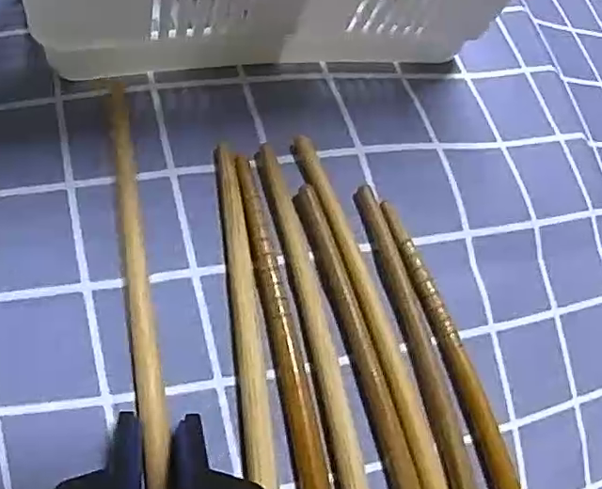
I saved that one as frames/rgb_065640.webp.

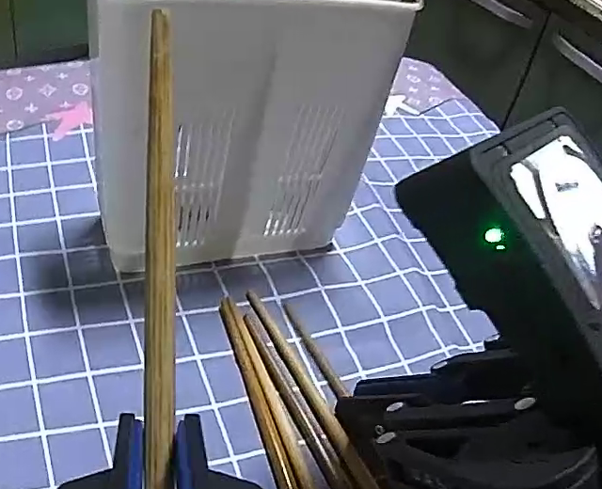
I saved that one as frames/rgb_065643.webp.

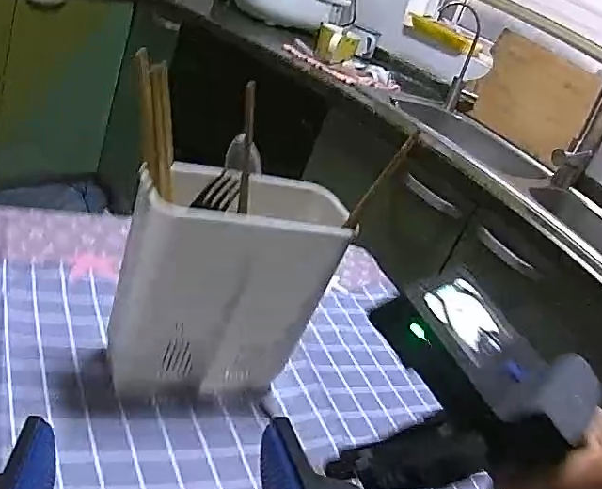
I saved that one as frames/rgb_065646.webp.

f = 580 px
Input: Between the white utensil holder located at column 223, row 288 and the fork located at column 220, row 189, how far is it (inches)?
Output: 2.8 in
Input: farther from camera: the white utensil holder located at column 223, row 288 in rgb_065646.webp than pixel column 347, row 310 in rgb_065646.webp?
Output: No
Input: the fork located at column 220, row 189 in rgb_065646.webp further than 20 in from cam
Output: No
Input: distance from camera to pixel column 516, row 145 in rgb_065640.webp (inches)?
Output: 7.2 in
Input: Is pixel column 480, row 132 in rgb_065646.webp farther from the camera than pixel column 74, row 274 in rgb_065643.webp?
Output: Yes
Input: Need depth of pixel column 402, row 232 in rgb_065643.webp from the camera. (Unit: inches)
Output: 14.8 in
